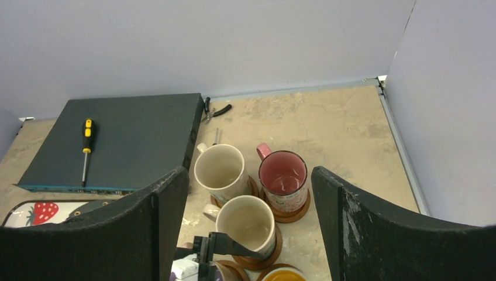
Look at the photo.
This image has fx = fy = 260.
Which side of the gripper, from the camera's view, would a correct description put the purple-lined mug at (283, 172) on, right or left? Answer: Right.
As the camera sees it, are both 'the gripper isn't right of the purple-lined mug at (283, 172)' and 'the purple-lined mug at (283, 172) isn't left of the gripper' true? Answer: Yes.
